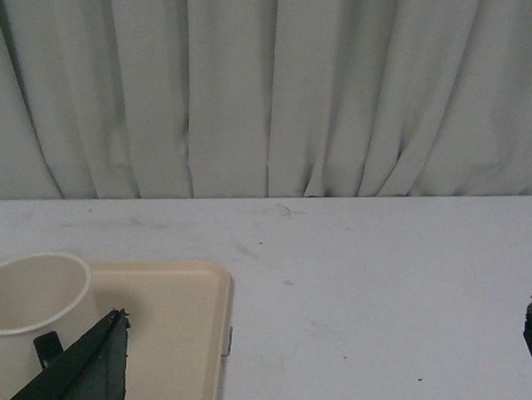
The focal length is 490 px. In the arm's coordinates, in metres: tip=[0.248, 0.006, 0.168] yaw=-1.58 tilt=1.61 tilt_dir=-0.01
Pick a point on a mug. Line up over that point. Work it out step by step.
Mug: pixel (26, 311)
Where the gripper would land: below the picture
Offset right in the picture ≈ -0.227 m
Offset up in the picture ≈ 0.258 m
Picture right, in the arm's axes = (cos(yaw), sin(yaw)) = (cos(-1.58), sin(-1.58)) = (-0.009, -1.000)
Picture up, in the arm's axes = (-sin(yaw), cos(yaw)) = (1.000, -0.009)
Move = offset right × picture right + offset up × picture up = -0.227 × (-0.009, -1.000) + 0.258 × (1.000, -0.009) = (0.260, 0.225) m
Target = tip + move = (0.248, 0.006) + (0.260, 0.225) = (0.508, 0.231) m
Distance to move = √(0.260² + 0.225²) = 0.344 m
Lined up already (within 0.02 m)? 0.344 ≥ 0.02, so no
